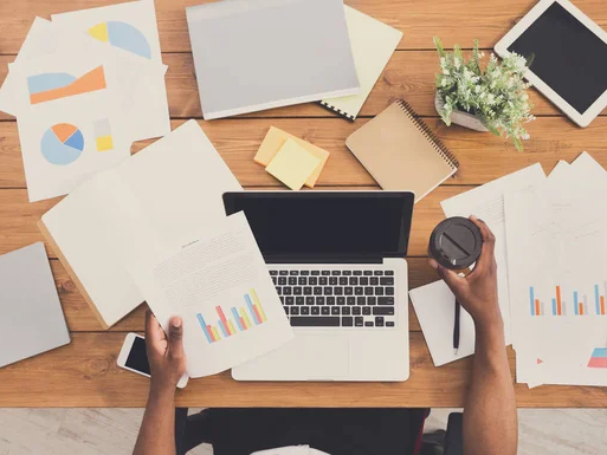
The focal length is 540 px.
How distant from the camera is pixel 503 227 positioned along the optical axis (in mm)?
1102

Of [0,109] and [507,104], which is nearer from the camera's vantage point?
[507,104]

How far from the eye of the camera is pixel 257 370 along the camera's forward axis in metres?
1.07

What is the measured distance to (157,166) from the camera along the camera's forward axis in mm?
1156

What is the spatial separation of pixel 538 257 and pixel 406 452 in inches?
21.8

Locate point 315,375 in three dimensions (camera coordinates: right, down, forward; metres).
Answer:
(0.02, 0.29, 1.06)

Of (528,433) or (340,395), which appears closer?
(340,395)

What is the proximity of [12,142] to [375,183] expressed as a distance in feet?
2.60

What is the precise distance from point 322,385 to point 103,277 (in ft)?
1.65

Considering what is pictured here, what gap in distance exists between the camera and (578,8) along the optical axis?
3.79 ft

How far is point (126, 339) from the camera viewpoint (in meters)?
1.11

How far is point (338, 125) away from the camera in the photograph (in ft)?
3.79

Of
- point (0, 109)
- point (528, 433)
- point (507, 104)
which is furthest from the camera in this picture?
point (528, 433)

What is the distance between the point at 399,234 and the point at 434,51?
44 cm

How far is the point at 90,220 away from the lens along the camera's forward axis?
3.76ft

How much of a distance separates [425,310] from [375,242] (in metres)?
0.18

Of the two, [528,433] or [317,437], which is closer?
[317,437]

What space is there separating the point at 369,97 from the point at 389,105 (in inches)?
1.9

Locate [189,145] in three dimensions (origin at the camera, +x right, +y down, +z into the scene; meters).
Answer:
(-0.24, -0.17, 1.16)

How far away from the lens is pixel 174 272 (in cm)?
105

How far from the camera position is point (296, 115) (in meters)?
1.17

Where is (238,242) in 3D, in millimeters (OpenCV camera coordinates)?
(-127, 30, 1058)

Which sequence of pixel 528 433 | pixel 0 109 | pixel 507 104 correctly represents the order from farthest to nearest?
1. pixel 528 433
2. pixel 0 109
3. pixel 507 104
